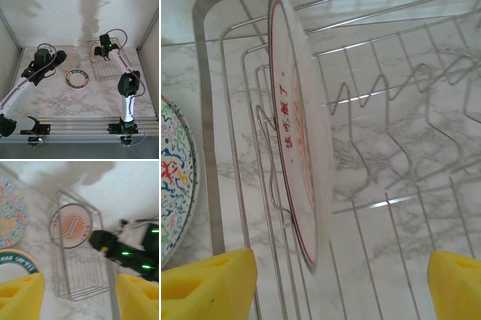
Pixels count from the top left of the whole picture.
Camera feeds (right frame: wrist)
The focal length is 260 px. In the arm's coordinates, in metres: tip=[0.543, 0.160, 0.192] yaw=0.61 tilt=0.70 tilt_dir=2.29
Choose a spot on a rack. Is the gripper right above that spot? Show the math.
Rack: pixel (473, 113)
Going straight down, the gripper lands at: (357, 244)
Gap right in the image: about 0.126 m
Gap up in the image: about 0.135 m
Image right, in the arm's axes = (cos(yaw), sin(yaw)) = (cos(0.61), sin(0.61)) = (0.820, 0.573)
Image up, in the arm's axes = (-sin(yaw), cos(yaw)) = (-0.573, 0.820)
Move = gap right * image right + gap up * image up = 0.126 * (0.820, 0.573) + 0.135 * (-0.573, 0.820) = (0.026, 0.183) m
Goal = tip + move = (0.543, 0.160) + (0.026, 0.183) = (0.569, 0.343) m
Length of the move = sqrt(0.026^2 + 0.183^2) = 0.185 m
Lined up (within 0.02 m)? 0.185 >= 0.02, so no
